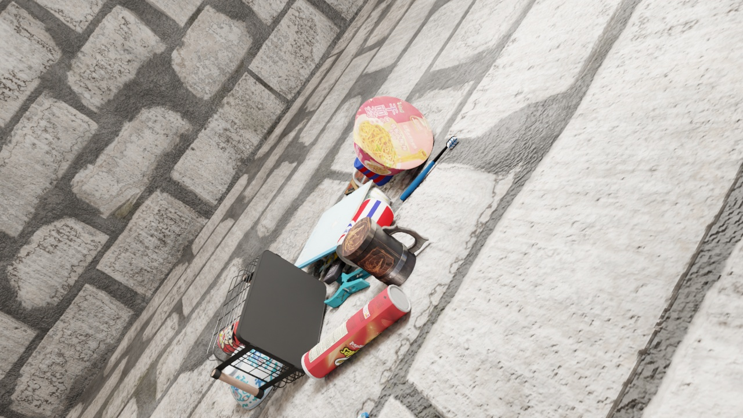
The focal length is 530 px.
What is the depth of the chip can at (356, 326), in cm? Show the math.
Edges: (304, 371), (405, 294)
True span across the line of sight: about 20.9 cm
Apparent span = sqrt((405 - 304)^2 + (371 - 294)^2) = 127 px
Depth = focal length * true span / apparent span = 530 * 20.9 / 127 = 87.2 cm
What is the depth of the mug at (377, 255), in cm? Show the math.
Edges: (350, 229), (414, 267)
True span across the line of sight: about 12.8 cm
Apparent span = sqrt((414 - 350)^2 + (267 - 229)^2) = 74 px
Depth = focal length * true span / apparent span = 530 * 12.8 / 74 = 91.7 cm
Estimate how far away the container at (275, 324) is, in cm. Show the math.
Edges: (295, 265), (239, 389)
True span across the line of sight: about 26.5 cm
Apparent span = sqrt((295 - 239)^2 + (389 - 265)^2) = 136 px
Depth = focal length * true span / apparent span = 530 * 26.5 / 136 = 103.3 cm
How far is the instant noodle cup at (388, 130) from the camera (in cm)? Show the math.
Edges: (352, 137), (433, 137)
True span across the line of sight: about 17.6 cm
Apparent span = 433 - 352 = 81 px
Depth = focal length * true span / apparent span = 530 * 17.6 / 81 = 115.2 cm
